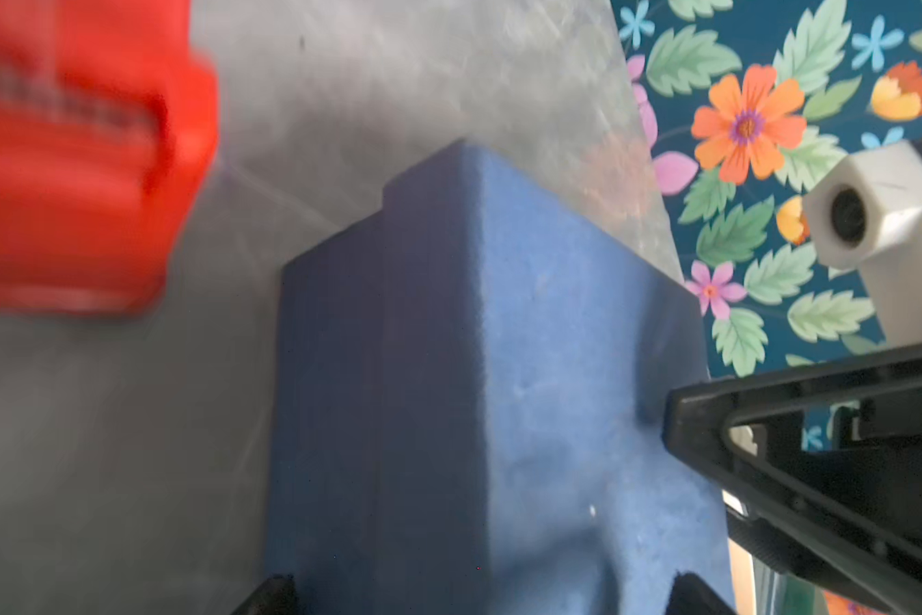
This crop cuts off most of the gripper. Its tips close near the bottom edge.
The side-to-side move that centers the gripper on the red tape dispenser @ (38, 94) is 44 mm to the left.
